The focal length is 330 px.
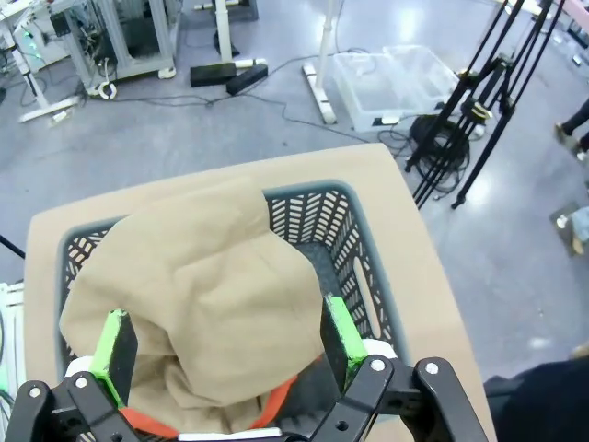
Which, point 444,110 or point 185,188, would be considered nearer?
point 185,188

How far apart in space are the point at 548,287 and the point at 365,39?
76.87 inches

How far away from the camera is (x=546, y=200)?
1.55m

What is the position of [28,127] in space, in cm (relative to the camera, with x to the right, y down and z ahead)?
(-174.2, -66.0, 161.9)

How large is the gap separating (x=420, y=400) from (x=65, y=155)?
1985mm

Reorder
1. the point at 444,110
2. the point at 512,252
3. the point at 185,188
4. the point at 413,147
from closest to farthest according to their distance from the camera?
the point at 185,188, the point at 444,110, the point at 512,252, the point at 413,147

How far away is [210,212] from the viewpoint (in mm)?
257

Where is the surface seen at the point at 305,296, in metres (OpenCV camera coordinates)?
(0.008, 0.053, 0.259)

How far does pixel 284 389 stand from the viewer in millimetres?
274

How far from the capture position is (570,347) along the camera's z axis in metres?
1.17

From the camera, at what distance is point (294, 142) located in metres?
1.59

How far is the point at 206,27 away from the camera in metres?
2.08

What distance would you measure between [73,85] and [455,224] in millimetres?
2486

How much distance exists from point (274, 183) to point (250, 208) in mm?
189

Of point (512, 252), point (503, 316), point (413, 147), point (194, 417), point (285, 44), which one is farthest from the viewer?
point (285, 44)

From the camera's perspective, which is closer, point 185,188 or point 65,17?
point 185,188

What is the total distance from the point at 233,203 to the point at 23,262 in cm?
164.7

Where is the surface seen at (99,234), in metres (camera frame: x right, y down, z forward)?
(-0.192, 0.006, 0.291)

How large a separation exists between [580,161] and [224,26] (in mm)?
2513

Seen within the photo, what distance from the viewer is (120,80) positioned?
5.845 feet

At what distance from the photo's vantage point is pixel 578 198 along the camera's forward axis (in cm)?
158.2

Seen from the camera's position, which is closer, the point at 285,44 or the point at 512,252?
the point at 512,252

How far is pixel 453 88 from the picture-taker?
174.3 cm
